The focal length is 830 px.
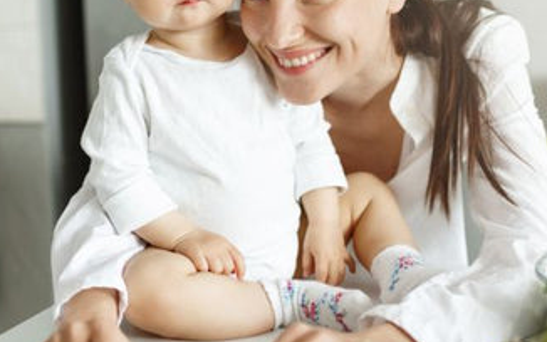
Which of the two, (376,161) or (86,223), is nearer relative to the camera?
(86,223)

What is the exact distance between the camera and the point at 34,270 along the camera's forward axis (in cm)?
213

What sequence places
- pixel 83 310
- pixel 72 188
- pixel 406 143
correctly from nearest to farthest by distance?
1. pixel 83 310
2. pixel 406 143
3. pixel 72 188

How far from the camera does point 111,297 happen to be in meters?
0.73

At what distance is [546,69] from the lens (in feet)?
8.43

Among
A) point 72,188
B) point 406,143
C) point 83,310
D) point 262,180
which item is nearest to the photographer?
point 83,310

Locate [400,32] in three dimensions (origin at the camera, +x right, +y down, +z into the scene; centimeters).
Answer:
(15, -17, 100)

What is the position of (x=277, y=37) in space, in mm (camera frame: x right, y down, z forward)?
(4, -128, 790)

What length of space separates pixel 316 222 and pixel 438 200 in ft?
0.62

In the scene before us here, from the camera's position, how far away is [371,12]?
2.77 ft

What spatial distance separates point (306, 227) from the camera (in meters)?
0.92

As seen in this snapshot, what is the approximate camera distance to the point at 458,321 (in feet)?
2.22

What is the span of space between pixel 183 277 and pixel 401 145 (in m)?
0.41

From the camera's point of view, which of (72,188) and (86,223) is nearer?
(86,223)

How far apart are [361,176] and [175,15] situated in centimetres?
30

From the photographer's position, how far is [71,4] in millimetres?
2014

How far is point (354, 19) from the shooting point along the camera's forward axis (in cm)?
82

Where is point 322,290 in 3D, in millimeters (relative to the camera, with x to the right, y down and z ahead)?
(47, 112, 782)

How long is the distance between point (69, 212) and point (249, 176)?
7.2 inches

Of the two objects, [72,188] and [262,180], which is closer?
[262,180]

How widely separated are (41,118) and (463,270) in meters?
1.45

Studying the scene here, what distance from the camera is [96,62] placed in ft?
6.10

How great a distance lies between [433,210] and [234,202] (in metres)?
0.31
